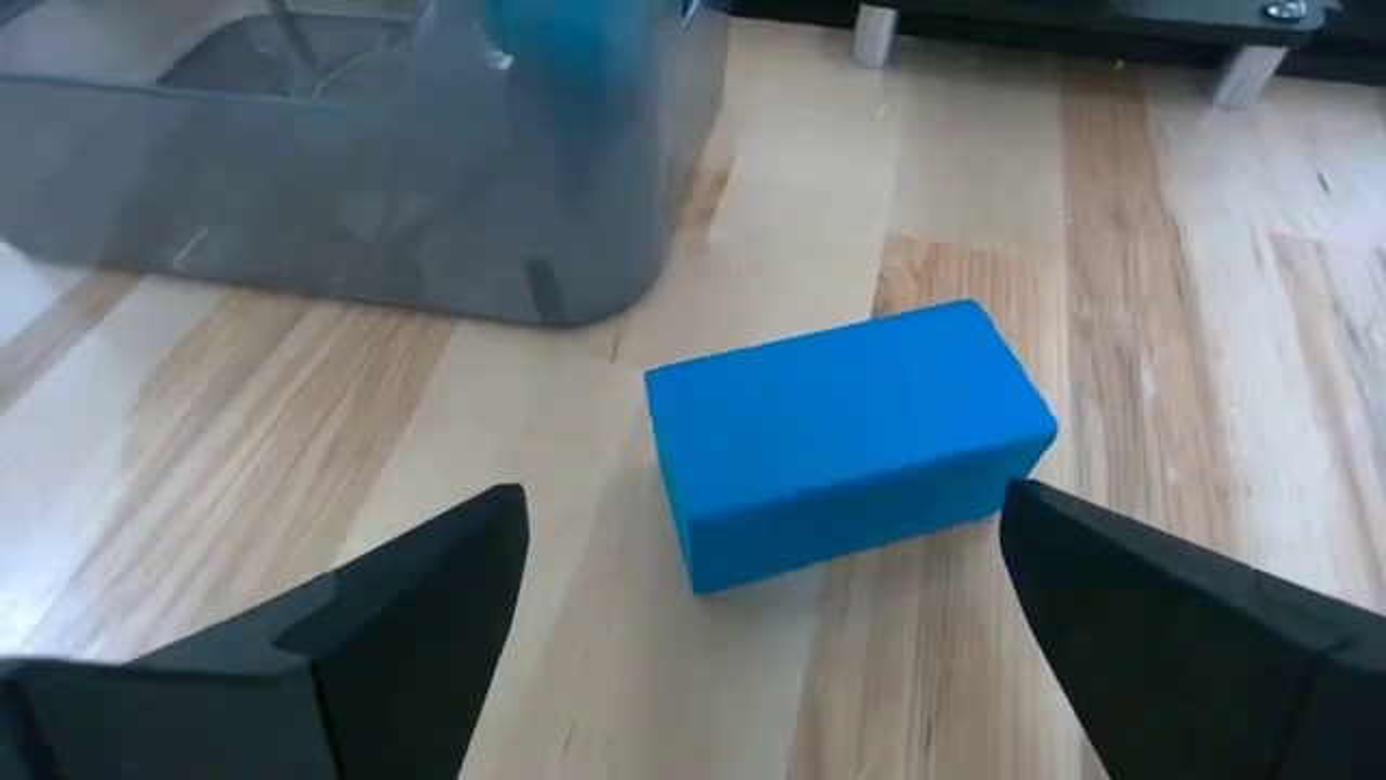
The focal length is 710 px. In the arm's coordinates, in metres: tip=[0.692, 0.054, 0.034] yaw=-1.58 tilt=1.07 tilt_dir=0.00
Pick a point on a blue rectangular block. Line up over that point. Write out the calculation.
Blue rectangular block: pixel (843, 434)
Going straight down, the gripper lands at: (771, 512)
Gap right in the picture ≈ 0.012 m
Gap up in the picture ≈ 0.009 m
Picture right, in the arm's axes = (cos(yaw), sin(yaw)) = (cos(-1.58), sin(-1.58)) = (-0.009, -1.000)
Picture up, in the arm's axes = (-sin(yaw), cos(yaw)) = (1.000, -0.009)
Move = gap right × picture right + gap up × picture up = 0.012 × (-0.009, -1.000) + 0.009 × (1.000, -0.009) = (0.009, -0.012) m
Goal = tip + move = (0.692, 0.054) + (0.009, -0.012) = (0.701, 0.042) m
Distance to move = √(0.009² + (-0.012)²) = 0.015 m
Lined up to begin with (within 0.02 m)? 0.015 < 0.02, so yes
